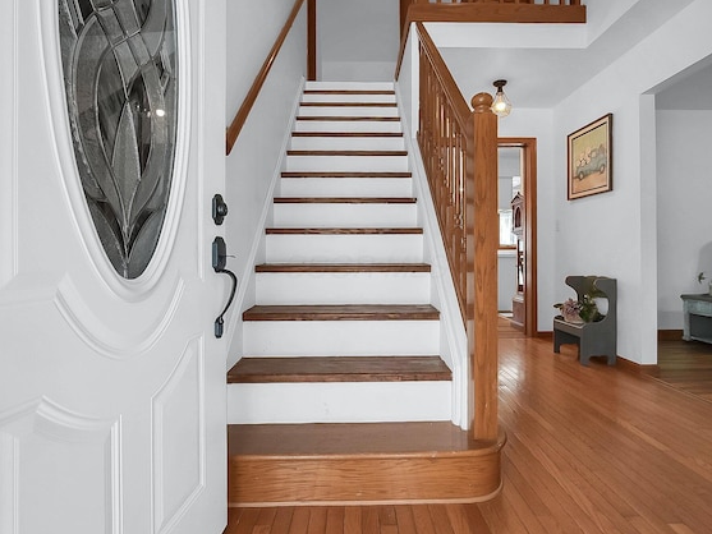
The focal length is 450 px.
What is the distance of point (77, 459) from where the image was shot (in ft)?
2.36

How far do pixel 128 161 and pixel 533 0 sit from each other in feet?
13.0

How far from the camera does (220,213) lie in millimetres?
1301

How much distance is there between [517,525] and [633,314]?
8.42ft

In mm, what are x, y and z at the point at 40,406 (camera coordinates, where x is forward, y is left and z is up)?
(643, 445, -197)

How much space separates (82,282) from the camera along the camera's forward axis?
0.74 meters

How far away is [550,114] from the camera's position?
183 inches

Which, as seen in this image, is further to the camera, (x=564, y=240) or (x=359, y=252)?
(x=564, y=240)

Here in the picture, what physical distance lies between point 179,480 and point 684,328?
16.2ft

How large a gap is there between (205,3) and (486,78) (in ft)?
10.6

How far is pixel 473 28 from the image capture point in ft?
10.8

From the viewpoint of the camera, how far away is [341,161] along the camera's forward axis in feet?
10.3

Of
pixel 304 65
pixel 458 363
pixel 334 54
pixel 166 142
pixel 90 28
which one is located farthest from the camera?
pixel 334 54

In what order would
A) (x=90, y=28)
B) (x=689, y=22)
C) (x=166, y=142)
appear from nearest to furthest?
(x=90, y=28), (x=166, y=142), (x=689, y=22)

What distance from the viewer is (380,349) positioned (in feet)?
6.62

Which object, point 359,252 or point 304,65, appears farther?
point 304,65

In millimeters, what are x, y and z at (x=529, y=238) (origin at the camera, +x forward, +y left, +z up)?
(4663, -1824, 301)

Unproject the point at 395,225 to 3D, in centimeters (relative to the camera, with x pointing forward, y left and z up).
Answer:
(272, -24, 25)

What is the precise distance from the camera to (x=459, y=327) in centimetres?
177

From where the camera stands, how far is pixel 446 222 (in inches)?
81.5

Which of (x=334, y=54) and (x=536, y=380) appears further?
(x=334, y=54)

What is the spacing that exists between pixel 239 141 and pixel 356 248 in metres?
0.87

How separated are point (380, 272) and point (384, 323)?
35 centimetres
